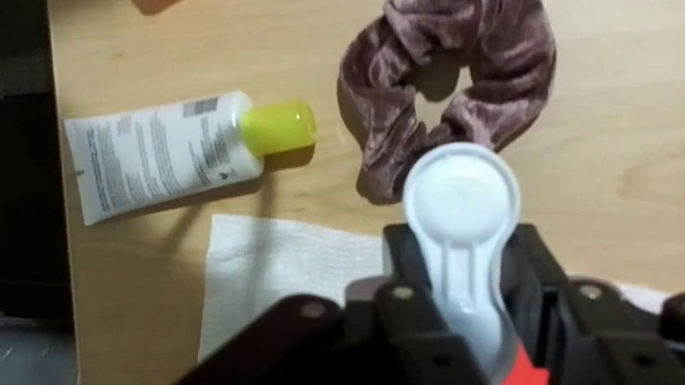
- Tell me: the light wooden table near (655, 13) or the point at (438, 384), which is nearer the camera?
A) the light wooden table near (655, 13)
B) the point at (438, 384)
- B
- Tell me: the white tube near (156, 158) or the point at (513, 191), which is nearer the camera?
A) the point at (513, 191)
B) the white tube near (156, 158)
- A
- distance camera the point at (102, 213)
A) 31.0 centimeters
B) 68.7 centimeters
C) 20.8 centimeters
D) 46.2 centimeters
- A
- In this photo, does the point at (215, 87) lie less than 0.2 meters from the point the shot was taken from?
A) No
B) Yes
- A
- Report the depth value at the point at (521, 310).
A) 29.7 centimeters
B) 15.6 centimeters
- B
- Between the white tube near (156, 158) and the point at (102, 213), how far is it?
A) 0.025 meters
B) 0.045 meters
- B
